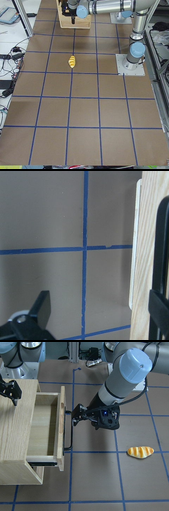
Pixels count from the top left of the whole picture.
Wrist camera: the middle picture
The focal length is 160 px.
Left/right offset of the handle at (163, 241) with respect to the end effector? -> Right by 53mm
